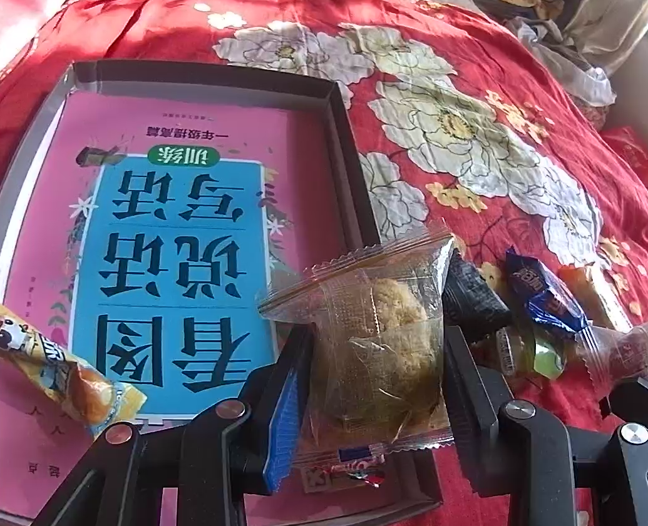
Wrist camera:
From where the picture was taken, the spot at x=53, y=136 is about 8.6 in away.
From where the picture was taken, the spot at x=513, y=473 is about 2.5 in away.
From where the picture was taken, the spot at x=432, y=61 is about 16.6 in away.
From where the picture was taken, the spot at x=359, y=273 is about 4.4 in away.
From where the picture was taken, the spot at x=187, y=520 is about 2.0 in away.
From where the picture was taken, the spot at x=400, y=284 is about 4.3 in away.
